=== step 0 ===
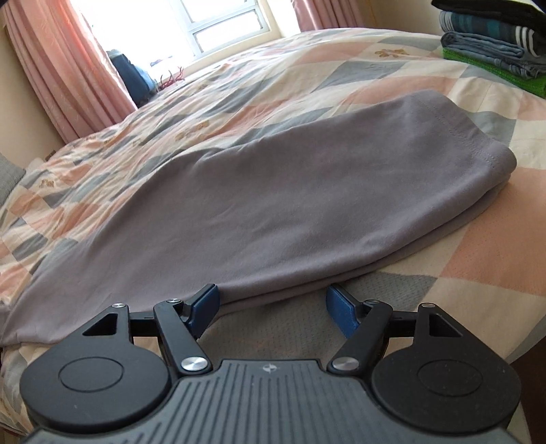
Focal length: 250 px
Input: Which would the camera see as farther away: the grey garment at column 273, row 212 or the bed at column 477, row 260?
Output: From the camera's viewpoint, the farther of the grey garment at column 273, row 212 and the bed at column 477, row 260 is the grey garment.
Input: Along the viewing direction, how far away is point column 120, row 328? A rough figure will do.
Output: The depth of point column 120, row 328 is 6 cm.
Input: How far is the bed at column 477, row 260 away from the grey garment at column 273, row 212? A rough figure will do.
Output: The estimated distance from the grey garment at column 273, row 212 to the bed at column 477, row 260 is 16 cm.
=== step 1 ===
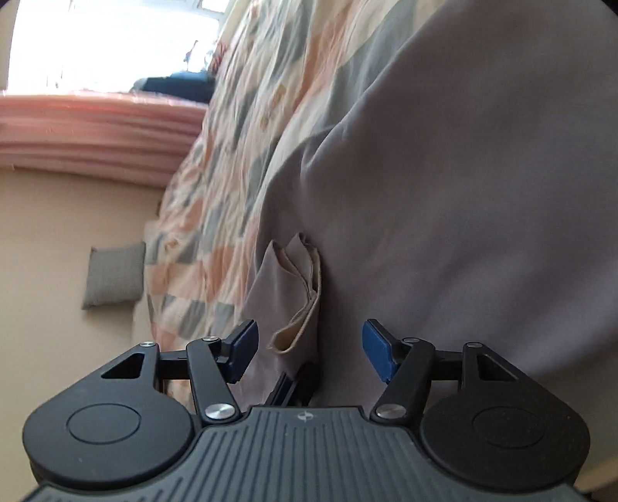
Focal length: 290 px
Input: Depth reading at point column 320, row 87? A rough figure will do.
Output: Relative to the camera, point column 320, row 87 sits at a depth of 30 cm.
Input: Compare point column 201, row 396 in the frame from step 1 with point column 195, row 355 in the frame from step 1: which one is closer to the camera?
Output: Between point column 201, row 396 in the frame from step 1 and point column 195, row 355 in the frame from step 1, the one more in the foreground is point column 201, row 396 in the frame from step 1.
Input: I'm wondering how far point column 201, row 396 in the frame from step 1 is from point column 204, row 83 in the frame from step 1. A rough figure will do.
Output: Measured in 3D, the distance from point column 204, row 83 in the frame from step 1 to point column 201, row 396 in the frame from step 1 is 248 cm.
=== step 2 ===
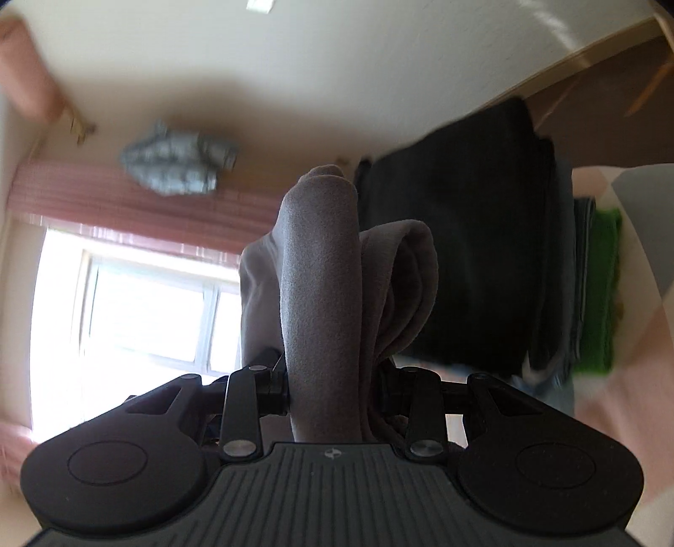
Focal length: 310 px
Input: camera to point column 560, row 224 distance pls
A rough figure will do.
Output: The depth of point column 560, row 224 is 21 cm.
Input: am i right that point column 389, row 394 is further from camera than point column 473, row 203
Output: no
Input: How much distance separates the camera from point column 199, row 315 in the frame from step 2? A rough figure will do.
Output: Judging by eye, point column 199, row 315 in the frame from step 2 is 263 cm from the camera.
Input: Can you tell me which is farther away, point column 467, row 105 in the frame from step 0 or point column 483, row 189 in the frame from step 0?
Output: Between point column 483, row 189 in the frame from step 0 and point column 467, row 105 in the frame from step 0, the one that lies farther from the camera is point column 467, row 105 in the frame from step 0.
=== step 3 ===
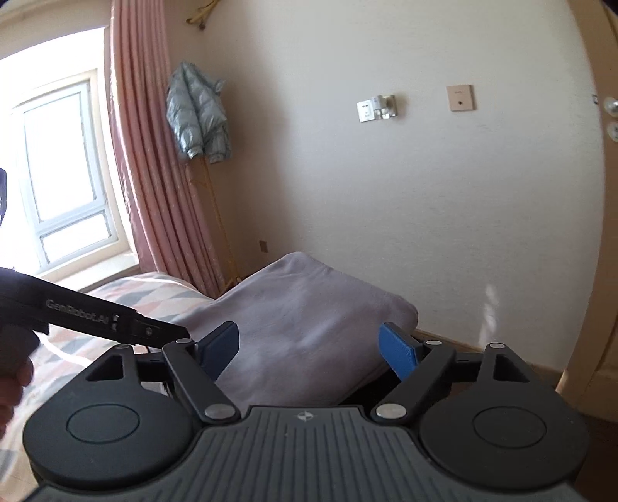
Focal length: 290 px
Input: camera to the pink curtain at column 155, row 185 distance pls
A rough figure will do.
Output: In camera coordinates, the pink curtain at column 155, row 185 has a depth of 159 cm.
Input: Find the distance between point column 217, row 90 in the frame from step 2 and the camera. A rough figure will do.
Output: The distance between the lens and point column 217, row 90 in the frame from step 2 is 127 cm.
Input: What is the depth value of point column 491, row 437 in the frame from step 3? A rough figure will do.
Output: From the lens, point column 491, row 437 in the frame from step 3 is about 4 cm away.
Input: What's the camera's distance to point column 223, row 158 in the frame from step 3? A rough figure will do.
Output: Judging by eye, point column 223, row 158 in the frame from step 3 is 166 cm from the camera.
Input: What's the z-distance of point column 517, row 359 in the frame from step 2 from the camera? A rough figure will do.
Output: Along the camera's viewing axis, point column 517, row 359 in the frame from step 2 is 17 cm out.
